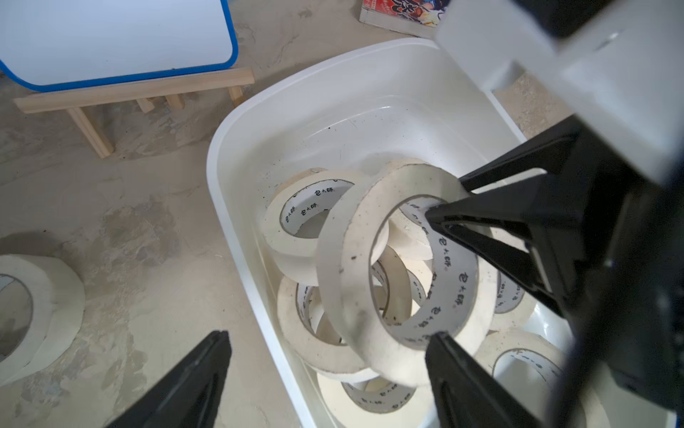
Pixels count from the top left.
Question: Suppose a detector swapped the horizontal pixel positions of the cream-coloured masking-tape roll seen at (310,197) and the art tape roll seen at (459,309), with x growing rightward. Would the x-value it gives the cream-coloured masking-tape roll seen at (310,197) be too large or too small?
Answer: too large

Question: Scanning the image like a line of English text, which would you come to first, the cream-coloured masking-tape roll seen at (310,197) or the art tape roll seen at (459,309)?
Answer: the cream-coloured masking-tape roll

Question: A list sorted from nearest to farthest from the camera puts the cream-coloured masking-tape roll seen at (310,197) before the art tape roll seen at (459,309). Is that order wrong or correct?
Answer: wrong

